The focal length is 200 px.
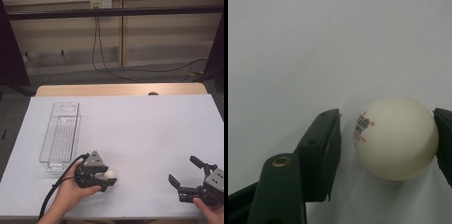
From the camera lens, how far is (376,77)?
0.141 meters

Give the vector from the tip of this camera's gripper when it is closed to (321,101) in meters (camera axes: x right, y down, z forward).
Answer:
(-0.036, -0.014, 0.020)

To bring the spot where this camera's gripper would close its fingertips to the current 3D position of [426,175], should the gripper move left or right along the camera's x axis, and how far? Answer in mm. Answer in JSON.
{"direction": "right", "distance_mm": 24}

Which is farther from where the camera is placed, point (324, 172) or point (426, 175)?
point (426, 175)

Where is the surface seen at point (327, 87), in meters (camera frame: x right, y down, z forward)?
(-0.008, -0.016, 0.137)

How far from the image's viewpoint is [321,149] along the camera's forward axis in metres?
0.072

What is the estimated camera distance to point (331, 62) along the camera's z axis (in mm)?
147

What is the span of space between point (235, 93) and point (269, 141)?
40mm

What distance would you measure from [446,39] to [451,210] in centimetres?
13.2

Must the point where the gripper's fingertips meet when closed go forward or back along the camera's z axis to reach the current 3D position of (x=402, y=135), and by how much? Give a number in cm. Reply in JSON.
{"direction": "back", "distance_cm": 4.3}

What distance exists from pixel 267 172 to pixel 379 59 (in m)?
0.114

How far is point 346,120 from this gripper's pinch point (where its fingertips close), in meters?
0.025

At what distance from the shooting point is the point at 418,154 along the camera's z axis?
72 mm

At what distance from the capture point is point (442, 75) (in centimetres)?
14.3

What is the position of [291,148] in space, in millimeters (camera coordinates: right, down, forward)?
(-26, 20, 117)

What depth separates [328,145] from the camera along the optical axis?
7.7 centimetres

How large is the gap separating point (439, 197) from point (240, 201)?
0.094 m

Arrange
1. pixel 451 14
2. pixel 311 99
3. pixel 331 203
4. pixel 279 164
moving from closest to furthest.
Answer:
1. pixel 279 164
2. pixel 331 203
3. pixel 311 99
4. pixel 451 14

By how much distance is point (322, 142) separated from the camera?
0.242ft

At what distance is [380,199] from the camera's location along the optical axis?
4.10 inches

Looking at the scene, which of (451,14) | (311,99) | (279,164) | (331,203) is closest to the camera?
(279,164)

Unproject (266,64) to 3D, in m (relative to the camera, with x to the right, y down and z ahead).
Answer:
(-0.049, -0.032, 0.144)

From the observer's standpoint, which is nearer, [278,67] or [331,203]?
[331,203]

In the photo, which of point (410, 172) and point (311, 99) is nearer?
point (410, 172)

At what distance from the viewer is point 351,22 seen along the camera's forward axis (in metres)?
0.167

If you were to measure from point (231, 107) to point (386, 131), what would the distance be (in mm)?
100
